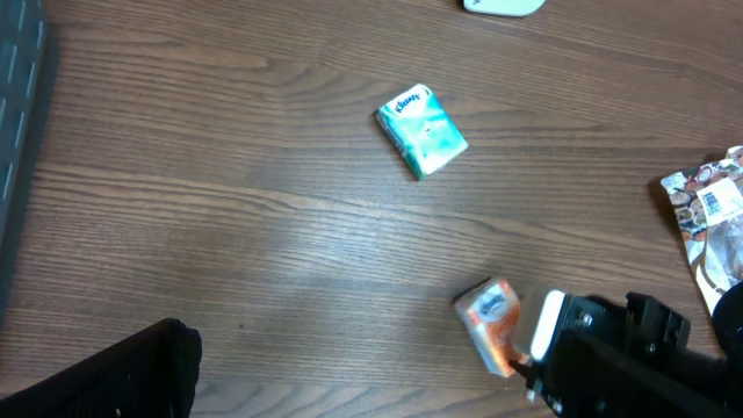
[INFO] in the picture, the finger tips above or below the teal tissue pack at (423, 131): below
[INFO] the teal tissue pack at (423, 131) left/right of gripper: right
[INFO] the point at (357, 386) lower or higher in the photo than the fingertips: lower
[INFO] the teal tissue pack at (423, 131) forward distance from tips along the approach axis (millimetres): 263
